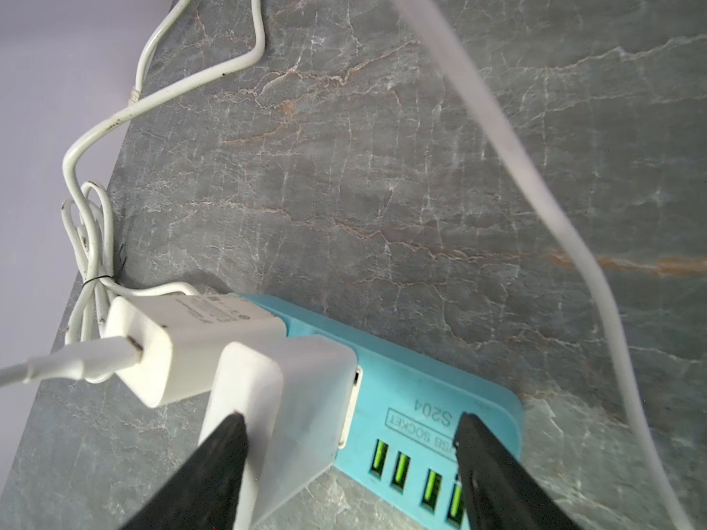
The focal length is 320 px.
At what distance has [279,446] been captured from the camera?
0.096 m

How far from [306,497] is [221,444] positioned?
0.365 ft

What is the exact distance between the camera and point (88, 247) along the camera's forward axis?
26.9cm

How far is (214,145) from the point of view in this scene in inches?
9.29

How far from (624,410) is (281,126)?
216mm

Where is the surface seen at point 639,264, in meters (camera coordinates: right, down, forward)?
(0.103, 0.000, 0.116)

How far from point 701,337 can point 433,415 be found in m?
0.091

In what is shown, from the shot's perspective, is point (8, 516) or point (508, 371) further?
point (8, 516)

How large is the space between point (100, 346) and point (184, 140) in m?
0.200

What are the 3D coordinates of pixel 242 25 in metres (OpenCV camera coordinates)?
(-0.087, -0.174, 0.239)

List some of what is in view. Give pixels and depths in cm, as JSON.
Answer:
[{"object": "laptop charger", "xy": [286, 400], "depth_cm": 9.6}]

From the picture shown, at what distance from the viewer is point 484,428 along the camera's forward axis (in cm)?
8.8

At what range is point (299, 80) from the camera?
0.203 metres

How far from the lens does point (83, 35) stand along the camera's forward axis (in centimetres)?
29.6

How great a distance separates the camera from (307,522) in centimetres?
16.4

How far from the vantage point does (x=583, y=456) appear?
0.117m

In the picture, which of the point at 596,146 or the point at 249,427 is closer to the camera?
the point at 249,427

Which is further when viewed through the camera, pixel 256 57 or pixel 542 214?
pixel 256 57
